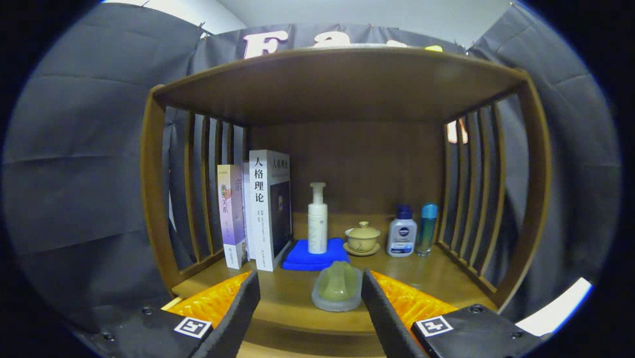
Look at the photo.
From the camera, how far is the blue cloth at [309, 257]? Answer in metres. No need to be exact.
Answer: 0.40 metres from the camera.
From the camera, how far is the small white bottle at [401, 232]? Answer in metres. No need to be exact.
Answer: 0.42 metres from the camera.
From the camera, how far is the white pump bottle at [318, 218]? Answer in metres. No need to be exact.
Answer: 0.44 metres from the camera.
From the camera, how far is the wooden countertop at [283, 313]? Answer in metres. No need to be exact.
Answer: 0.24 metres from the camera.
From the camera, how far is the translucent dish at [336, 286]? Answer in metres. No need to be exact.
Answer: 0.27 metres from the camera.
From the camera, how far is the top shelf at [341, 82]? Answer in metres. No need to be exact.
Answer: 0.28 metres from the camera.
